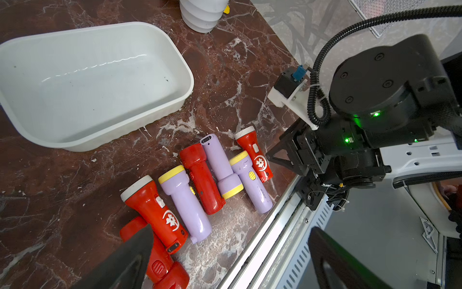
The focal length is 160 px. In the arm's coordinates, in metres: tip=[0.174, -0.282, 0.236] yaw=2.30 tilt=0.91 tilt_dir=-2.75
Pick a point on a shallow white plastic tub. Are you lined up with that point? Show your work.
Shallow white plastic tub: at (89, 83)
Going straight down, the gripper lands at: (181, 220)
Gap right in the picture ≈ -0.184 m
Gap up in the picture ≈ 0.216 m
Picture right, in the arm's axes = (cos(yaw), sin(yaw)) = (cos(2.30), sin(2.30)) = (-0.666, 0.746)
Picture up, in the arm's axes = (-sin(yaw), cos(yaw)) = (-0.746, -0.666)
Move = gap right × picture right + gap up × picture up = -0.184 × (-0.666, 0.746) + 0.216 × (-0.746, -0.666) = (-0.039, -0.281) m
New position = tip + move = (0.174, -0.282) + (-0.039, -0.281) = (0.135, -0.563) m
Length of the move = √((-0.039)² + (-0.281)²) = 0.284 m
Lined up (within 0.02 m)? 0.284 ≥ 0.02, so no
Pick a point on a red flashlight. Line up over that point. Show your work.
Red flashlight: at (193, 157)
Going straight down, the gripper lands at: (181, 220)
Gap right in the picture ≈ 0.007 m
Gap up in the picture ≈ 0.097 m
Picture right, in the arm's axes = (cos(yaw), sin(yaw)) = (cos(2.30), sin(2.30)) = (-0.666, 0.746)
Picture up, in the arm's axes = (-sin(yaw), cos(yaw)) = (-0.746, -0.666)
Move = gap right × picture right + gap up × picture up = 0.007 × (-0.666, 0.746) + 0.097 × (-0.746, -0.666) = (-0.077, -0.059) m
New position = tip + move = (0.174, -0.282) + (-0.077, -0.059) = (0.097, -0.341) m
Length of the move = √((-0.077)² + (-0.059)²) = 0.097 m
Lined up already (within 0.02 m)? 0.097 ≥ 0.02, so no
